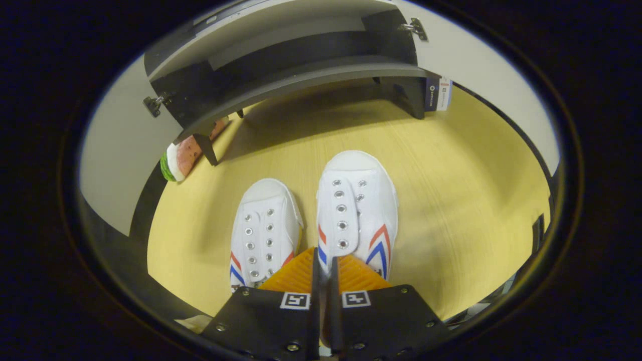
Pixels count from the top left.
For this image, determine the depth of the yellow wooden floor seen at [452, 190]. (in m) A rough figure will do. -> 0.17 metres
distance from camera to pixel [202, 254]? (in m) A rough figure will do. -> 0.21 metres
Camera-to-pixel [274, 144] range? (in m) A rough figure will do. -> 0.32 metres
does the camera sit more than 0.28 metres from pixel [364, 192]
True or false? -> False
What distance separates pixel [276, 244] from the camera? (in m) A rough figure will do. -> 0.15 metres
Estimate, in the real 3D scene, the distance from pixel [202, 254] to the yellow wooden floor seen at [452, 190]. (in m) A rough figure will do. -> 0.42 metres
Could you estimate how far pixel [211, 178] is from the camera? (in m) A rough figure will do. -> 0.32 metres
